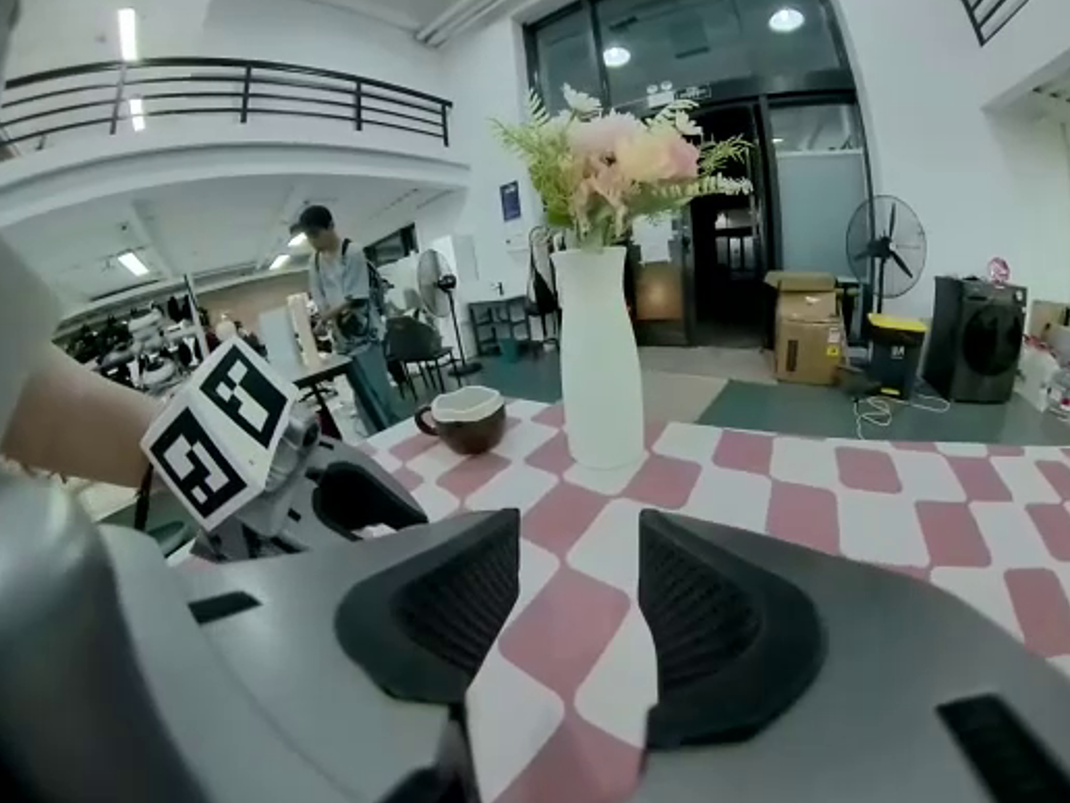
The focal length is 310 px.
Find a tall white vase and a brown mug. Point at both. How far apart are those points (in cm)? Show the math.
Tall white vase: pixel (602, 366), depth ≈ 31.1 cm
Brown mug: pixel (467, 418), depth ≈ 36.9 cm
Gap across the image ≈ 17.4 cm
Depth gap = 36.9 - 31.1 = 5.8 cm
Total distance = √(gap across the image² + depth gap²) = √(17.4² + 5.8²) = 18.3 cm
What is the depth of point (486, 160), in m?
3.478
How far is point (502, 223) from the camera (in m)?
3.645
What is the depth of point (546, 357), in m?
3.570
